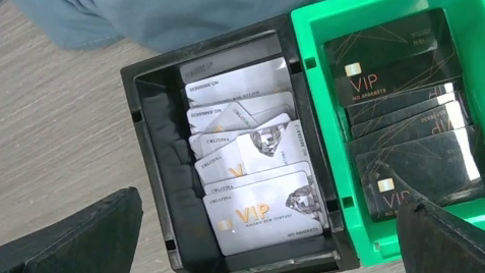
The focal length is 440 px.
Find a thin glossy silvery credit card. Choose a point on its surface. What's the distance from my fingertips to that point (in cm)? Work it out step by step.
Where the fingertips would meet: pixel (266, 203), depth ≈ 14.9 cm
Thin glossy silvery credit card: pixel (266, 213), depth ≈ 34.8 cm
Forward = object depth - fingertip depth = 34.8 - 14.9 = 19.9 cm
Right of the fingertips ≈ -0.4 cm
Down from the fingertips ≈ 3.2 cm
Straight-line distance = √(forward² + right² + down²) = √(19.9² + (-0.4)² + 3.2²) = 20.2 cm
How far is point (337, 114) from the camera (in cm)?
30.3
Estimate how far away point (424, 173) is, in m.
0.32
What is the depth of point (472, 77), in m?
0.31
